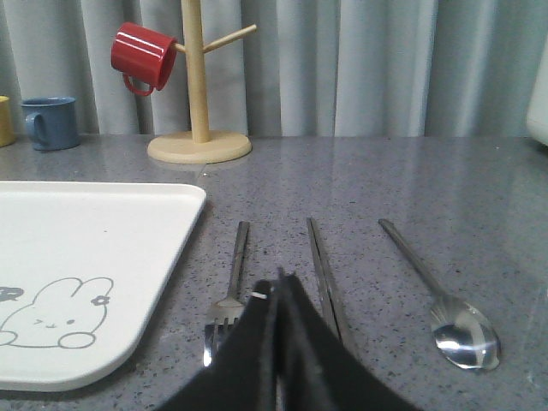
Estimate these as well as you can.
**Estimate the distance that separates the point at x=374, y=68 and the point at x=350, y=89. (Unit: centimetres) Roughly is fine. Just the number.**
5

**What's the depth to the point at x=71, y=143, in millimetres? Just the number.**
636

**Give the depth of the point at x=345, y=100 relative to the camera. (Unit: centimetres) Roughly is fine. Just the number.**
68

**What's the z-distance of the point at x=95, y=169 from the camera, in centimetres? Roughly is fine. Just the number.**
54

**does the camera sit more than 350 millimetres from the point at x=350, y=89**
yep

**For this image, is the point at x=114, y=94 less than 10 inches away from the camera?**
nope

